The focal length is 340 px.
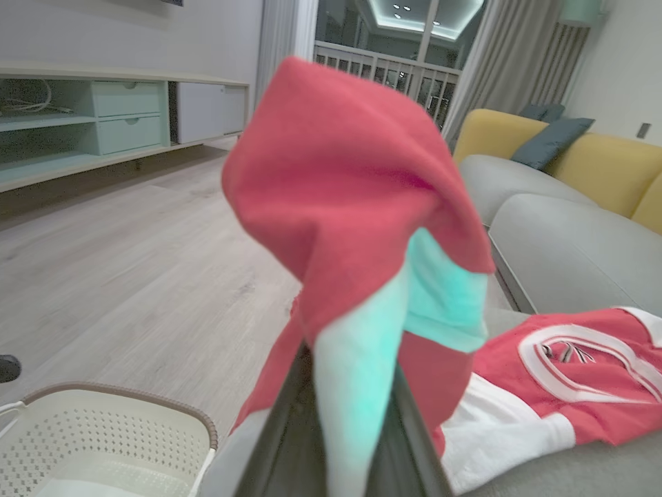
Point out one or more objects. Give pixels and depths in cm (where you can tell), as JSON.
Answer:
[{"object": "low cabinet", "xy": [41, 117], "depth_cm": 124.9}, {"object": "garment", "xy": [344, 180]}]

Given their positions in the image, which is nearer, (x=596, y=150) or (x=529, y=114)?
(x=596, y=150)

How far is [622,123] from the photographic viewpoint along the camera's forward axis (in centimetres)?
236.5

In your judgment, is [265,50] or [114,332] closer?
[114,332]

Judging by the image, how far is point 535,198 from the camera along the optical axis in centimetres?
147.6

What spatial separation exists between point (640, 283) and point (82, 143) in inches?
78.44

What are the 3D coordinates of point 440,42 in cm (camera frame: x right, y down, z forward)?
(126.2, -237.3, 389.9)

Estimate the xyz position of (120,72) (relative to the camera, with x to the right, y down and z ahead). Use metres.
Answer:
(-0.882, -0.735, 1.449)

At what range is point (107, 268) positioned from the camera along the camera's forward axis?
3.627 ft

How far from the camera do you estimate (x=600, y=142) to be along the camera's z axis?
1.986 meters

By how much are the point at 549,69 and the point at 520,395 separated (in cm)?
416.4

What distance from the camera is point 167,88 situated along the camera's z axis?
5.842 ft

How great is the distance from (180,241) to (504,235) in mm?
1355

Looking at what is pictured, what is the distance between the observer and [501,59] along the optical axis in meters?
3.460

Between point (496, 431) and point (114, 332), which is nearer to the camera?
point (496, 431)

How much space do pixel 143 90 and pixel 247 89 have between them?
116.6 centimetres

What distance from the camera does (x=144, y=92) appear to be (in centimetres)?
162.5

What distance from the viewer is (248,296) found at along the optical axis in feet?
3.585
